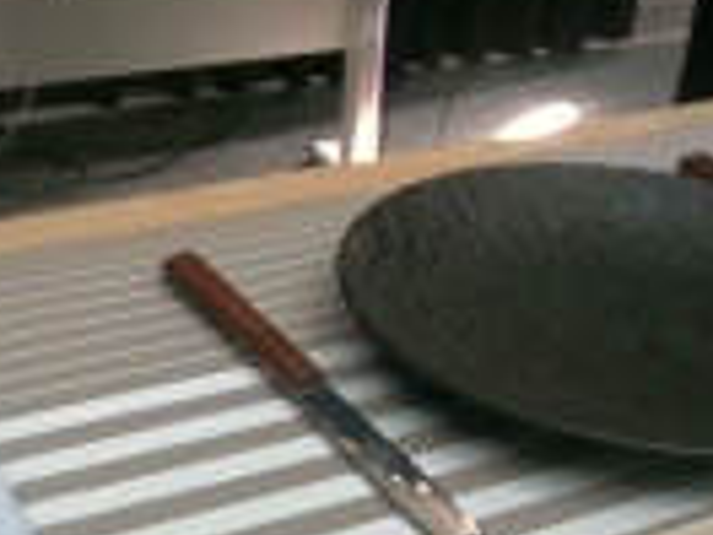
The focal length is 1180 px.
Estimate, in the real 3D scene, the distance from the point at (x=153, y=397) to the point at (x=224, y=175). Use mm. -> 1783 mm
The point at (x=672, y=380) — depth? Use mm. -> 397 mm
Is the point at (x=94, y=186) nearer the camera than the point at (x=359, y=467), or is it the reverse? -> the point at (x=359, y=467)
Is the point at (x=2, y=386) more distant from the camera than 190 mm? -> yep
